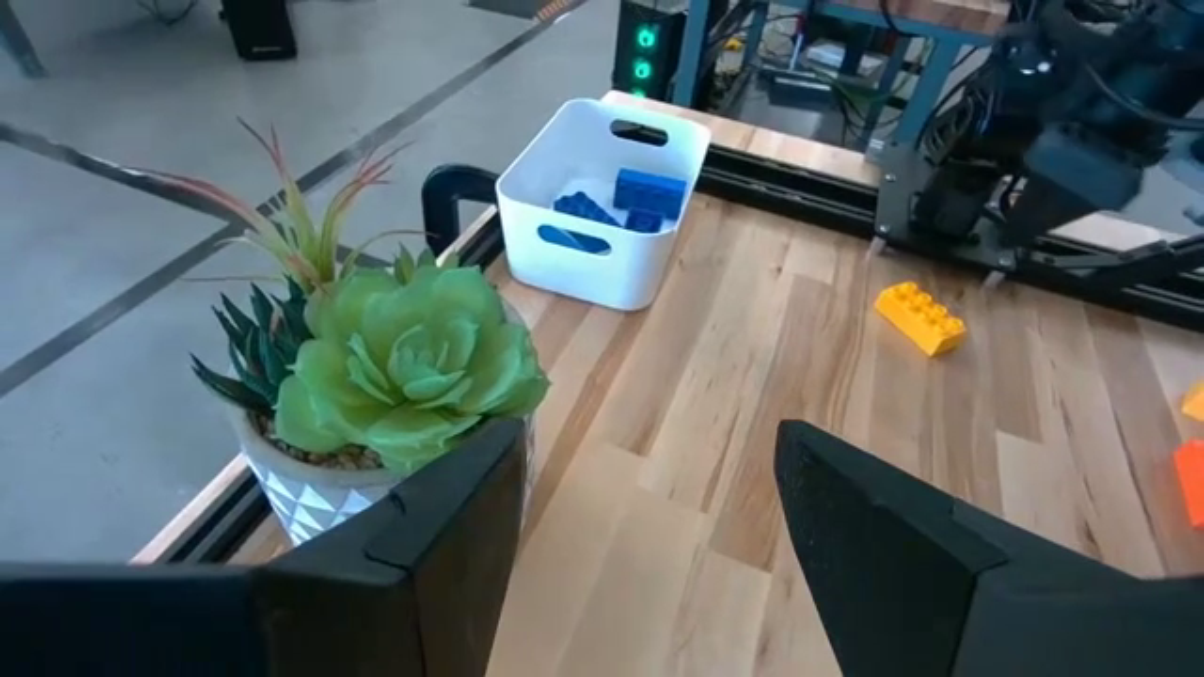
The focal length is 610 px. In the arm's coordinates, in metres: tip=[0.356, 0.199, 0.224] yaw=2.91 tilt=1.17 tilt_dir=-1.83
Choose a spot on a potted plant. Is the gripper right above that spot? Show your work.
Potted plant: pixel (382, 360)
Spot straight below the gripper: below the picture
Error right in the picture ≈ -0.089 m
Error up in the picture ≈ 0.096 m
Picture right, in the arm's axes = (cos(yaw), sin(yaw)) = (cos(2.91), sin(2.91)) = (-0.973, 0.230)
Picture up, in the arm's axes = (-sin(yaw), cos(yaw)) = (-0.230, -0.973)
Move = error right × picture right + error up × picture up = -0.089 × (-0.973, 0.230) + 0.096 × (-0.230, -0.973) = (0.065, -0.114) m
Goal = tip + move = (0.356, 0.199) + (0.065, -0.114) = (0.421, 0.085) m
Distance to move = √(0.065² + (-0.114)²) = 0.131 m
Lined up (within 0.02 m)? 0.131 ≥ 0.02, so no
